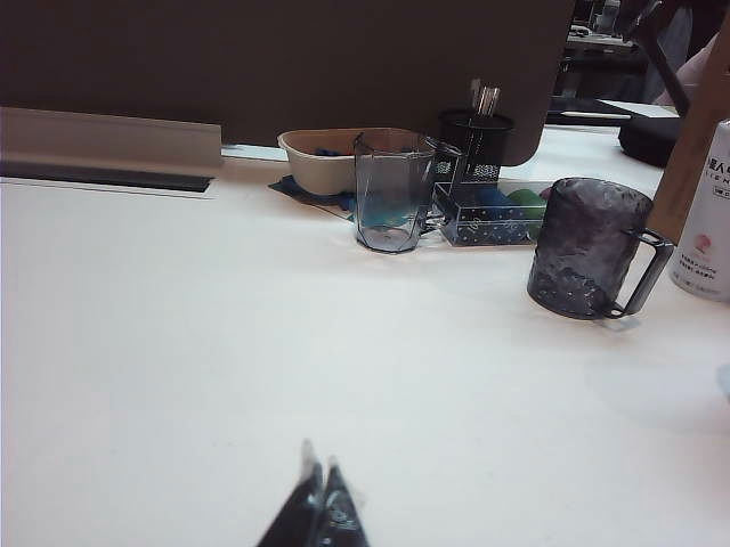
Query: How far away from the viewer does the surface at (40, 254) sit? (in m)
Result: 0.445
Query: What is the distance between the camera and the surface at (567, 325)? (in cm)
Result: 41.7
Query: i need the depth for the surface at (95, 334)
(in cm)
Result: 35.9
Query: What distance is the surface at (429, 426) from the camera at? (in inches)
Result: 12.2
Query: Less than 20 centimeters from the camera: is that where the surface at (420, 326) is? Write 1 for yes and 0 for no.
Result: 0
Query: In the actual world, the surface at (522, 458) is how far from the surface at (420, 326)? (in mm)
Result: 131
